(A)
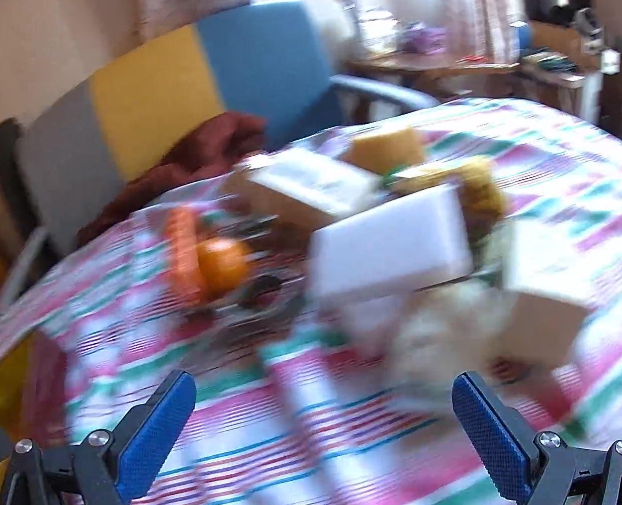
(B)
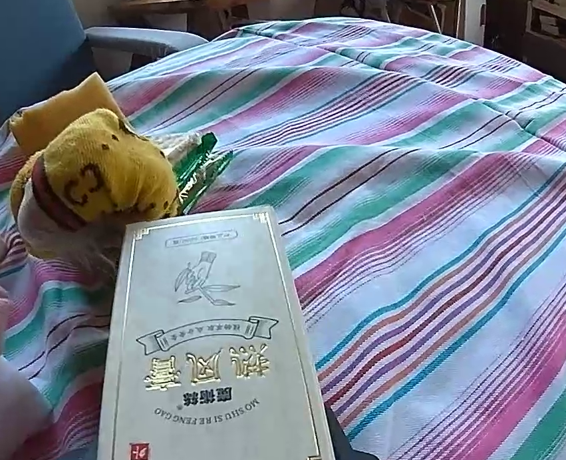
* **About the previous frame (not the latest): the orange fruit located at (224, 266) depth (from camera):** 238 mm
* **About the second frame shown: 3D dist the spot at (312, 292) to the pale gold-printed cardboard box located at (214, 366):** 83 mm
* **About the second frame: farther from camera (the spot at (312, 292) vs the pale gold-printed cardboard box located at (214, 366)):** the spot at (312, 292)
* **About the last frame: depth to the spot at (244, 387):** 87 mm
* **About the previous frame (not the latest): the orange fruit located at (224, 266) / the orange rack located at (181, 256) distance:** 40 mm
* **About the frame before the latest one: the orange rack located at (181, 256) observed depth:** 242 mm
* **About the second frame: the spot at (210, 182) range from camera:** 235 mm
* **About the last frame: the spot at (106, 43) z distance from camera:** 767 mm
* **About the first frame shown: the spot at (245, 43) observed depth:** 783 mm
